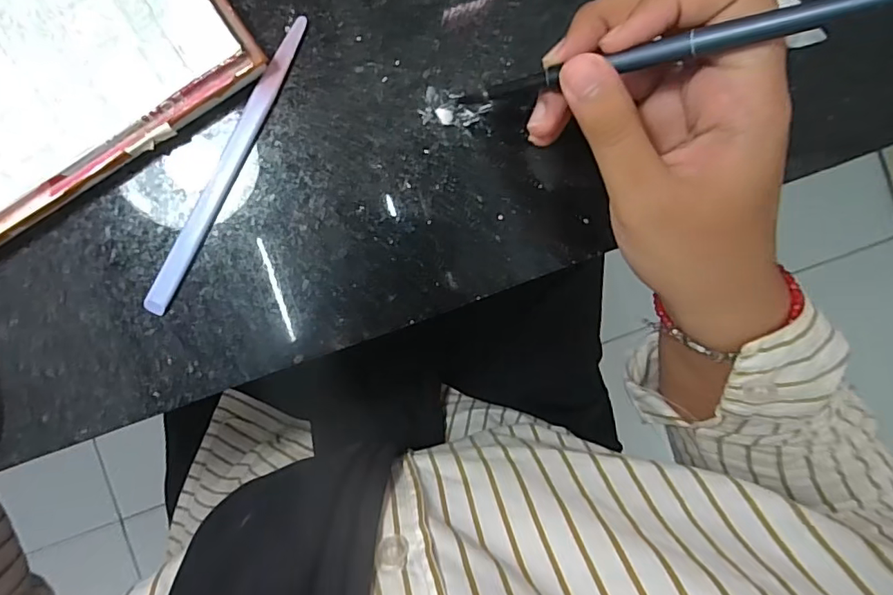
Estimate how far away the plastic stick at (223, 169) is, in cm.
22.5
